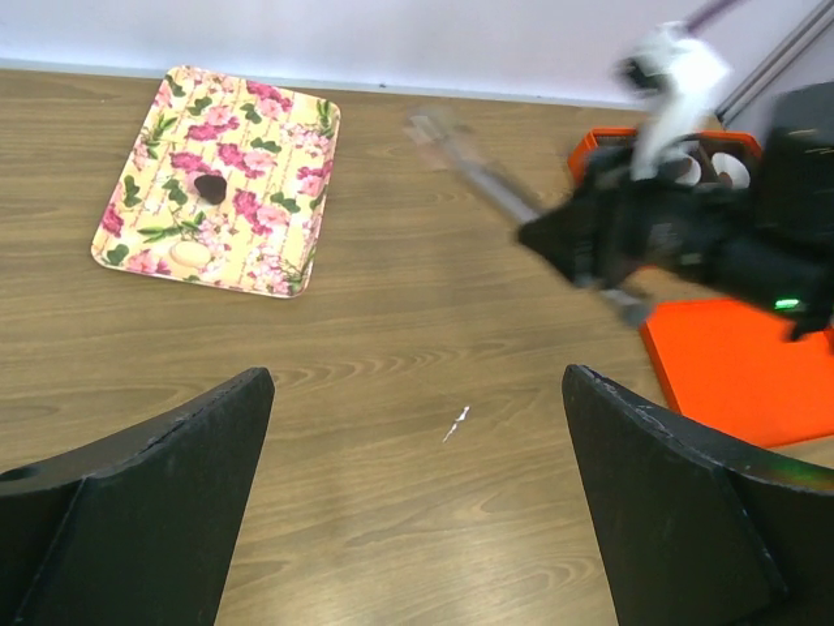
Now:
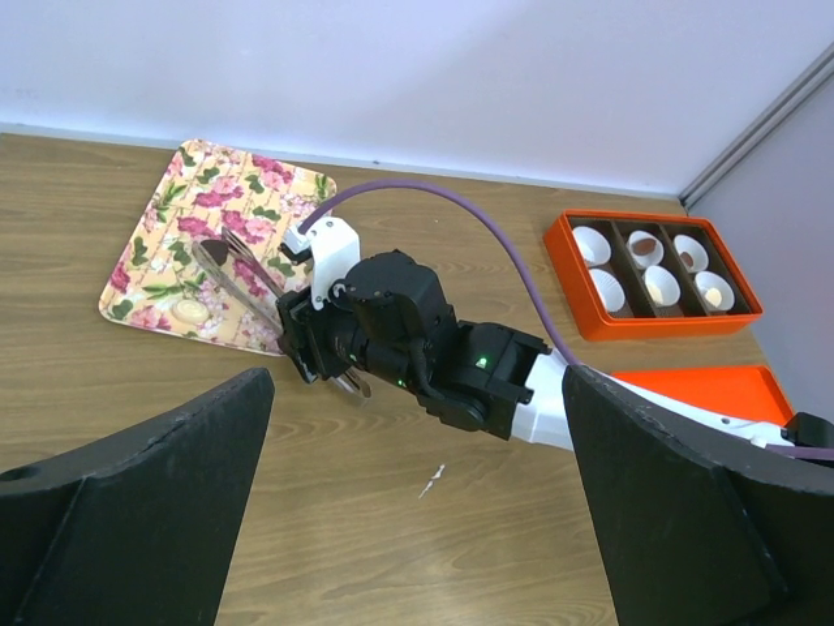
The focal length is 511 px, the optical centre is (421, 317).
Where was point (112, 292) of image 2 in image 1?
[105, 237]
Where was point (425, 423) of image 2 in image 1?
[447, 363]
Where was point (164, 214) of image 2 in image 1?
[155, 150]
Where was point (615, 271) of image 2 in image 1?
hidden
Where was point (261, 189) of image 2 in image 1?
[258, 119]
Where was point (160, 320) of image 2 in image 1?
[159, 264]
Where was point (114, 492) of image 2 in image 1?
on the gripper
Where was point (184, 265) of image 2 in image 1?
[180, 204]
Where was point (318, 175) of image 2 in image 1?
[320, 101]
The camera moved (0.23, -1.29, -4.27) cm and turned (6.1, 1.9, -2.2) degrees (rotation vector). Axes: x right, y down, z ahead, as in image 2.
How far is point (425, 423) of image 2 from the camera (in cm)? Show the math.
Same point in image 1: (447, 363)
Lens distortion: small
Without the rotation = (447, 363) rotated by (-6.1, -1.9, 2.2) degrees = (427, 419)
Disparity in y = 419 − 423 = -4 px, too small to triangulate
Depth ≈ 58.5 cm
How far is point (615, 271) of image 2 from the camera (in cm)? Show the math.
Same point in image 1: hidden, so can't triangulate
Depth ≈ 79.3 cm
